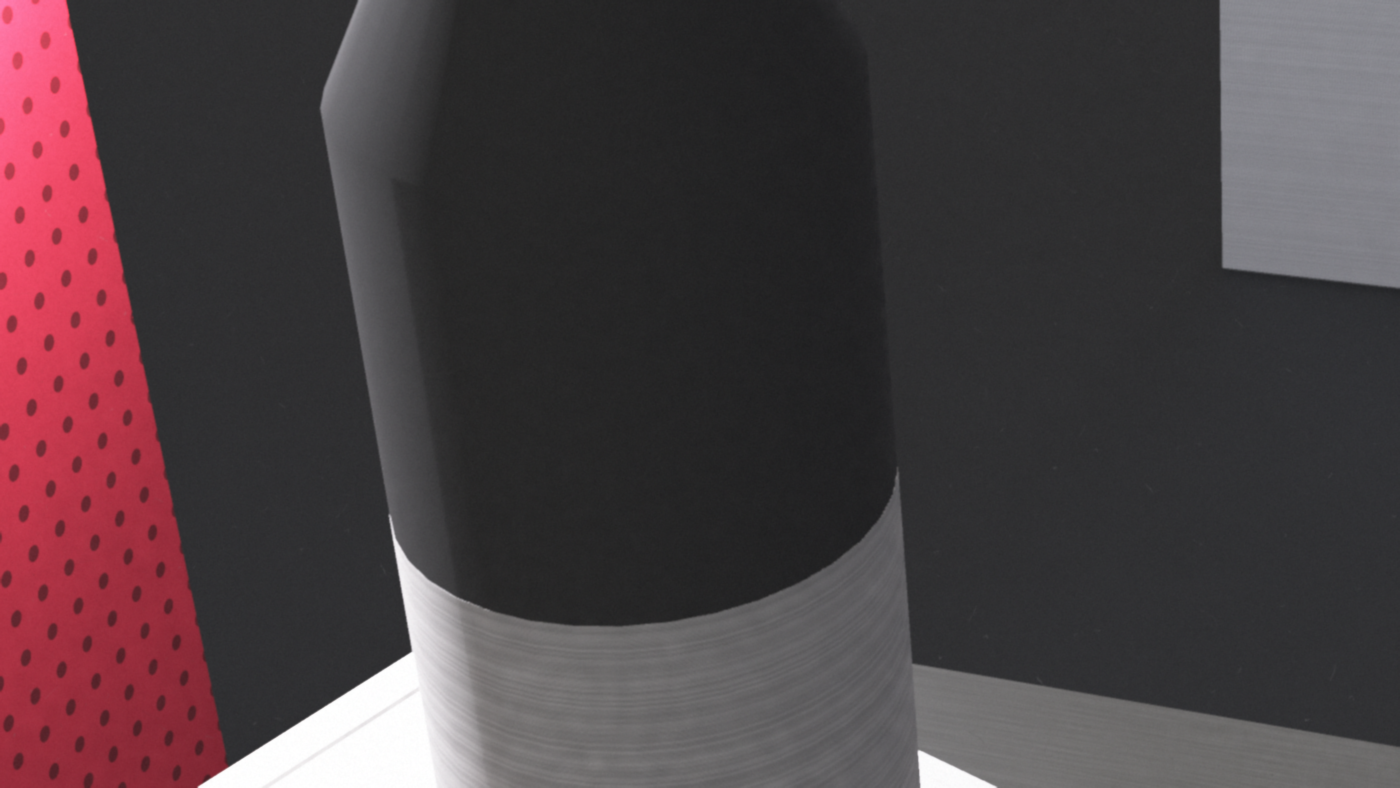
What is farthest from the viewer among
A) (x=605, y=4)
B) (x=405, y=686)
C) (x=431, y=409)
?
(x=405, y=686)

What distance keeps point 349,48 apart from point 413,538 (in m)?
0.083

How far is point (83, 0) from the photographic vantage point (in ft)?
14.603

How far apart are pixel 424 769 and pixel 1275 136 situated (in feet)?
8.913

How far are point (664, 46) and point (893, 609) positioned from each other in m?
0.120

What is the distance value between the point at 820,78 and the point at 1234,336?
2892mm

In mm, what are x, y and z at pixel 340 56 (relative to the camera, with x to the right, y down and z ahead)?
(-57, -53, 490)

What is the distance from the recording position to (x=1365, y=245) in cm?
335.4

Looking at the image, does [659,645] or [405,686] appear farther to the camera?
[405,686]

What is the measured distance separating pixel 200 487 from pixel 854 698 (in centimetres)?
277.6

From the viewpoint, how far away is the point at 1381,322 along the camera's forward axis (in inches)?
130.29

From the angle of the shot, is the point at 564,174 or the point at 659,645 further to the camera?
the point at 659,645

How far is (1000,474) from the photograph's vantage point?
311.8 cm

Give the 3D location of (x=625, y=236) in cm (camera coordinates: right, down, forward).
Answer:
(-1.1, -2.4, 46.2)

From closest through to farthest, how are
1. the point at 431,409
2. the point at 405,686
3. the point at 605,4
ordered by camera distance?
the point at 605,4 < the point at 431,409 < the point at 405,686

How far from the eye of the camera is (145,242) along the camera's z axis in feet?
12.320

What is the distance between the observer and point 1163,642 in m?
2.843

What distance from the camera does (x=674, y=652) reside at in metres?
0.500

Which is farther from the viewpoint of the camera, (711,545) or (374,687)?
(374,687)

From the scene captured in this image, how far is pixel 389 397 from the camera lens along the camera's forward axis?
19.68 inches

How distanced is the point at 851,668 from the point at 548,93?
0.120 m

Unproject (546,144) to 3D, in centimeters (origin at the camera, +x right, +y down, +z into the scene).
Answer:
(-2.3, -3.7, 45.8)

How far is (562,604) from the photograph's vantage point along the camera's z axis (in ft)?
1.630
